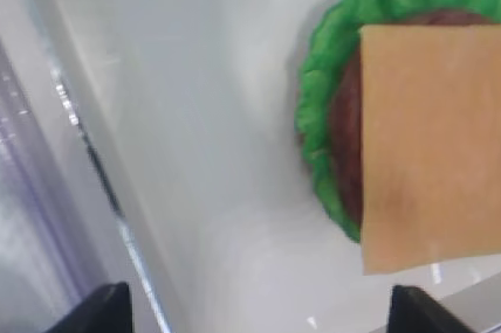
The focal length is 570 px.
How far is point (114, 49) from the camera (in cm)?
21.0
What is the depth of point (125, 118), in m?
0.214
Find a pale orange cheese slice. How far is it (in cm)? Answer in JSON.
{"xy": [471, 108], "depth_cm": 20.1}
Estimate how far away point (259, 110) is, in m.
0.230
